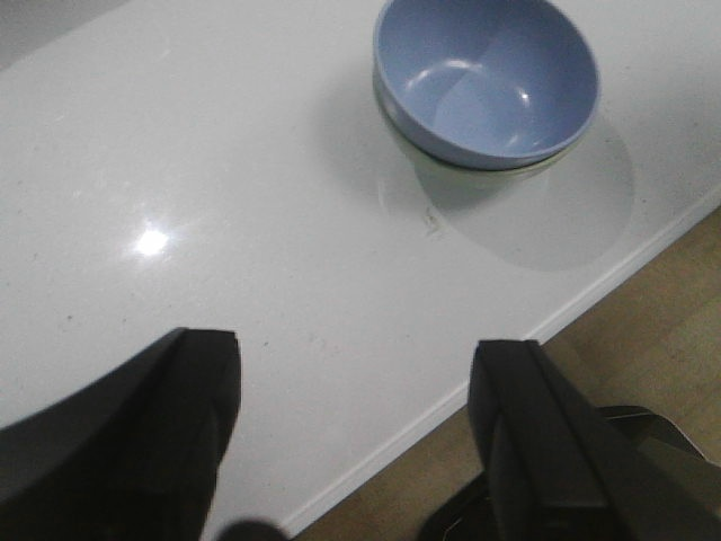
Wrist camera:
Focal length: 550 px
(1) Checking: how far is the point at <274, 467> from my camera right now, in metres? Just the number.
Solution: 0.304
(2) Is the point at <658, 396> further back in the scene than the point at <662, 479>?
Solution: yes
(3) depth from camera for the point at <199, 202>
Answer in metres. Just the number.
Solution: 0.370
(4) How far back from the lens is the point at <231, 409>, in metres? Just the number.
Solution: 0.107
(5) Need depth of the point at <171, 151> from the camera. Answer in metres. Just the number.
Solution: 0.386
